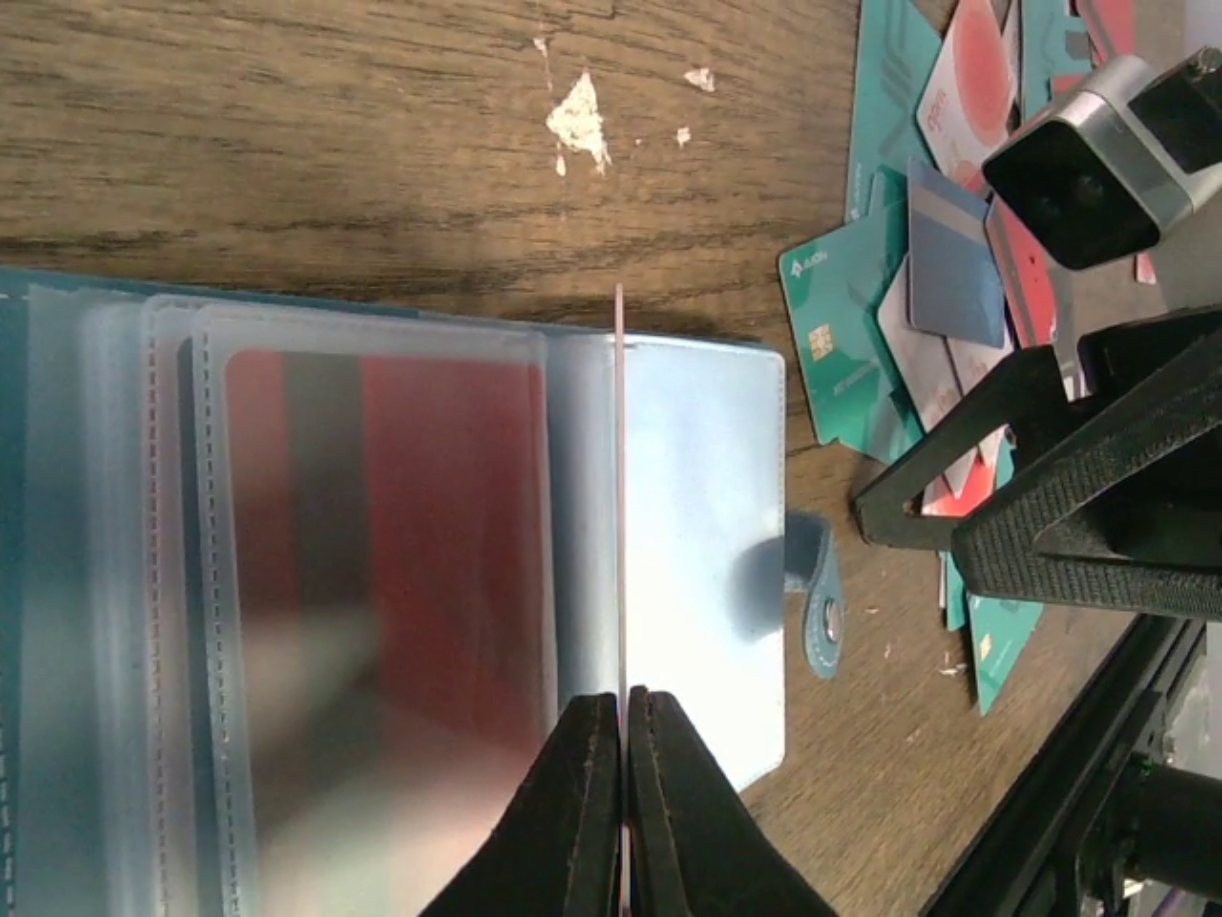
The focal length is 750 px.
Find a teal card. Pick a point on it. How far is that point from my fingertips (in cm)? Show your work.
Where the fingertips would meet: at (623, 737), depth ≈ 9.5 cm
Teal card: at (837, 276), depth ≈ 21.3 cm
Forward = object depth - fingertip depth = 21.3 - 9.5 = 11.8 cm
Right of the fingertips ≈ 6.2 cm
Down from the fingertips ≈ -8.8 cm
Total distance = √(forward² + right² + down²) = √(11.8² + 6.2² + (-8.8)²) = 16.0 cm
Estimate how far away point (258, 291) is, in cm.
10.6
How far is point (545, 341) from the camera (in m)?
0.116
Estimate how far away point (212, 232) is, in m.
0.102
